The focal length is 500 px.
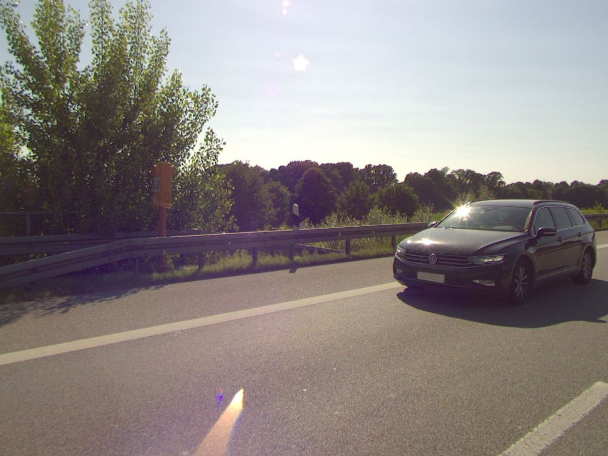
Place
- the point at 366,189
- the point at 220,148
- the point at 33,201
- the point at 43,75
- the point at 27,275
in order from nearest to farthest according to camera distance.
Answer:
the point at 27,275 < the point at 33,201 < the point at 43,75 < the point at 220,148 < the point at 366,189

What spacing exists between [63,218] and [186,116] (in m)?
3.72

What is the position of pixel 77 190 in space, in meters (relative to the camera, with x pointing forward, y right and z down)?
(9.63, -4.53, -0.72)

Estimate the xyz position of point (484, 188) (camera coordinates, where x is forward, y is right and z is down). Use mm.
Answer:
(30784, 10551, -2298)

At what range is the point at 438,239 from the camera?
8037 millimetres

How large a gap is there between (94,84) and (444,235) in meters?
6.90

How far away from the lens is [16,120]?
9869mm

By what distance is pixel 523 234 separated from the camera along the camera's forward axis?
25.7 feet

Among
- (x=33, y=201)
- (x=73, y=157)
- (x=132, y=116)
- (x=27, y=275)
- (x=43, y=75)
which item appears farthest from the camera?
(x=132, y=116)

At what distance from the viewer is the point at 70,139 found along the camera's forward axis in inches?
396

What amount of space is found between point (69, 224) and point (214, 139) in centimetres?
449

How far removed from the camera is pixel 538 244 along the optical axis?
7620 millimetres

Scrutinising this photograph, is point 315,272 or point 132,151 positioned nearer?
point 315,272

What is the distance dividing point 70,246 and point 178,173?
2885 mm

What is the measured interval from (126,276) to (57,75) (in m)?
4.65

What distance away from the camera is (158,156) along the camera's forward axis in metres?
11.4

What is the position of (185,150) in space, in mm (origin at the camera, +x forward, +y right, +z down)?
(11859, -2871, -1810)

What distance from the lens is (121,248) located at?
817 centimetres

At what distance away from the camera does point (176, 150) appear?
1089 centimetres

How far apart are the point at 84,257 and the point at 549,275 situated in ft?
23.5

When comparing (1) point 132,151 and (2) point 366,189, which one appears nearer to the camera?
(1) point 132,151

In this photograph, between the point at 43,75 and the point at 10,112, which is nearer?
the point at 43,75

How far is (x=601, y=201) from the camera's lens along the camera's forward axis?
3803 cm
